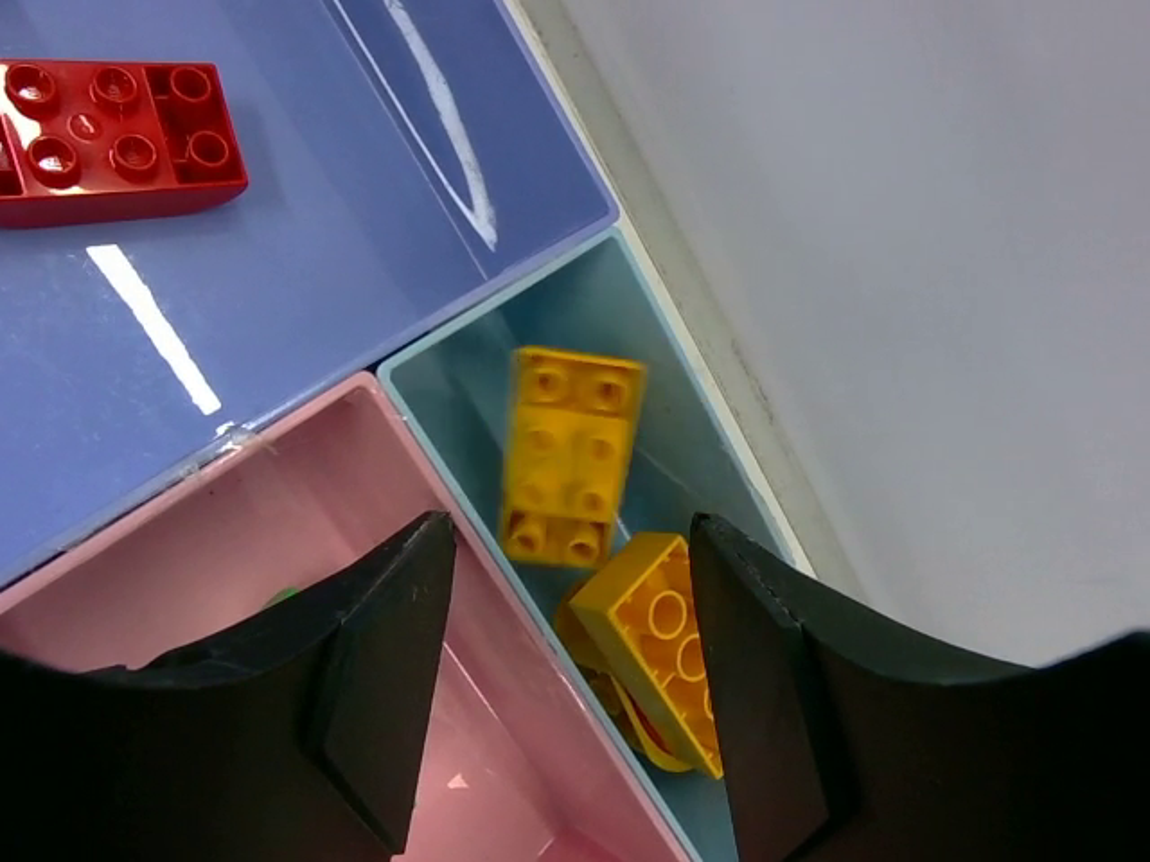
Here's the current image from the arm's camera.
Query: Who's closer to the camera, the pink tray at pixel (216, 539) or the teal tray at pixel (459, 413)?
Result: The pink tray, by the look of it.
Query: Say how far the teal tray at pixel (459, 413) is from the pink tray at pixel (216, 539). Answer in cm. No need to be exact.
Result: roughly 8cm
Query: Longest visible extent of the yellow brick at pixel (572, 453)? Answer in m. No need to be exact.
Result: Probably 0.06m.
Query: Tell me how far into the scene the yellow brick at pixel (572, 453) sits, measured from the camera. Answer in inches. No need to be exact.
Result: About 7in from the camera.
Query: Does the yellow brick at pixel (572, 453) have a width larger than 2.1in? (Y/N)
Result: N.
